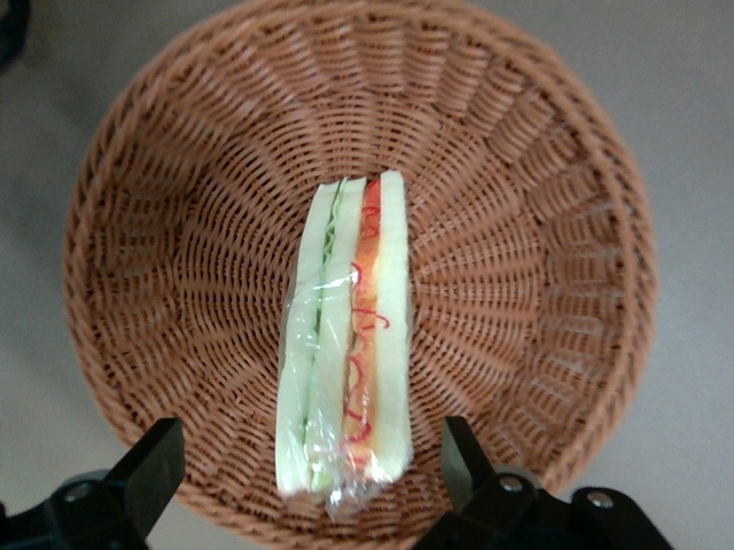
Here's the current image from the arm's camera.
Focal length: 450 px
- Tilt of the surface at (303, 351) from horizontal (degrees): 44
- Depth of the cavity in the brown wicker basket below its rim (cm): 4
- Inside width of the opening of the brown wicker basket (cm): 27
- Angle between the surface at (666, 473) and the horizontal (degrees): 0
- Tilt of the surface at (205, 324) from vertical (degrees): 84
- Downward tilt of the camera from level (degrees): 80
